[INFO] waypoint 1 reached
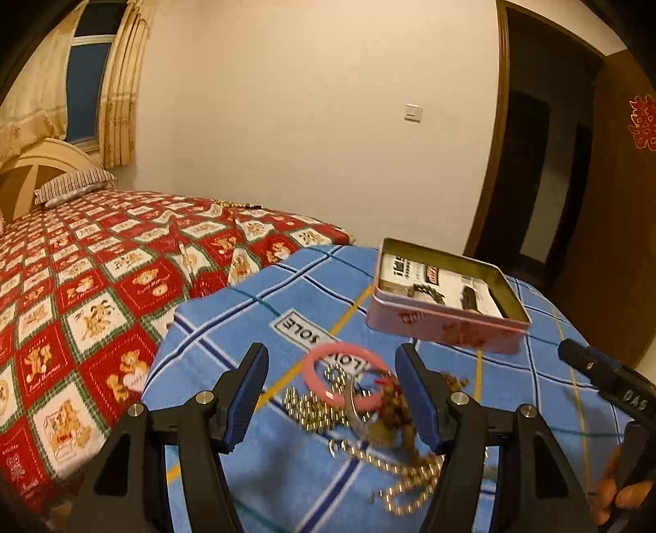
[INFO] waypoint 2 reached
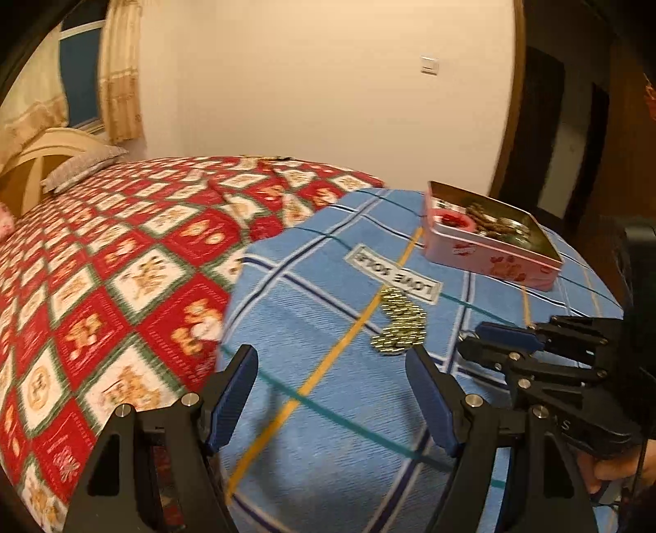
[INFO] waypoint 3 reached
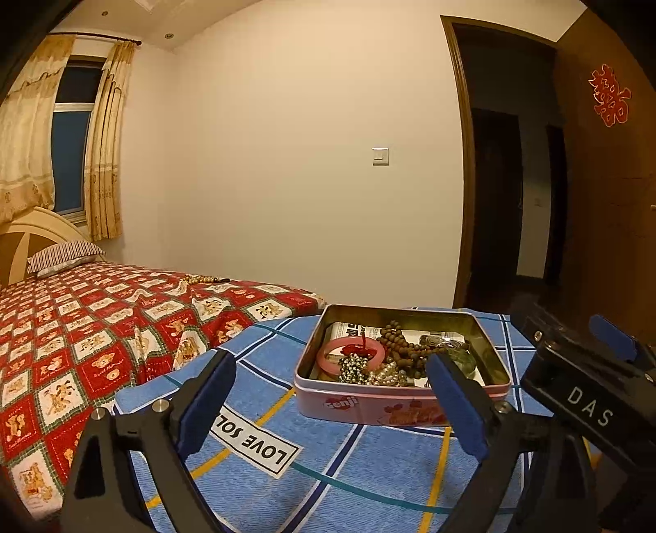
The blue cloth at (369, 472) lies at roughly 14.9 cm from the camera.
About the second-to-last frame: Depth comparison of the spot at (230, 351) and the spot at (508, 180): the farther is the spot at (508, 180).
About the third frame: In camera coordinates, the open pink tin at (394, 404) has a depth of 18.8 cm.
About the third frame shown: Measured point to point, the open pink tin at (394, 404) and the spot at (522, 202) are 312.7 cm apart.
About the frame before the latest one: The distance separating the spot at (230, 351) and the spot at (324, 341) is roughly 6.8 cm.
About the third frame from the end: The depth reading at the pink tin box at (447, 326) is 24.2 cm.
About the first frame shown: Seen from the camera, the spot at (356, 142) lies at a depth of 123.0 cm.
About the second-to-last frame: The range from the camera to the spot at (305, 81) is 112.2 cm.
